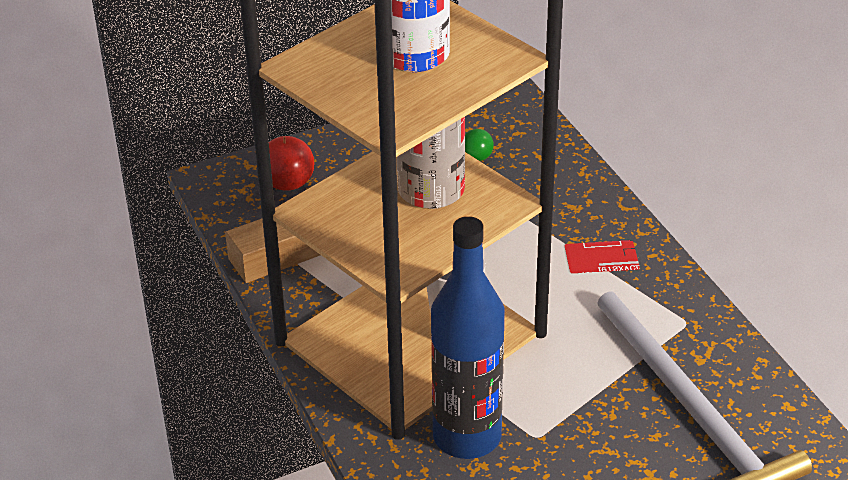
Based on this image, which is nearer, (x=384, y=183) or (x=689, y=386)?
(x=384, y=183)

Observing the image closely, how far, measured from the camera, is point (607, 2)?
416.6 cm

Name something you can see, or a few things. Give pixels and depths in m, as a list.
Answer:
- bottle [467,352]: 1.691 m
- card [601,256]: 2.042 m

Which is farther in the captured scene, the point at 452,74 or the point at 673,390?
the point at 673,390

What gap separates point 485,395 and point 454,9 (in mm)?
409

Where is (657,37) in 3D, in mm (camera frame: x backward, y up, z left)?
(-4047, 495, -570)

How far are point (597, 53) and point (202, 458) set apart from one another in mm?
1605

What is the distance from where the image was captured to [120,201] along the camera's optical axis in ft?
11.82

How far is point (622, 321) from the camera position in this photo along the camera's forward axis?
192.4 cm

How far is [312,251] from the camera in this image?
2039 mm

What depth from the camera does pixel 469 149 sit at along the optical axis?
2.16 meters

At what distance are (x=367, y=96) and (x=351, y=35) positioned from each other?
0.357 feet

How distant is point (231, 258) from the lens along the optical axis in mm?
2034

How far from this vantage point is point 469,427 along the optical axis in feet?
5.79

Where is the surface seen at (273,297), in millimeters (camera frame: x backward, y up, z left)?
(-1881, -65, 171)

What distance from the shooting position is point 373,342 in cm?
192.5

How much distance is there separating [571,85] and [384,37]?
2.47m

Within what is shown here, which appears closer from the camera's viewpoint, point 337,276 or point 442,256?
point 442,256
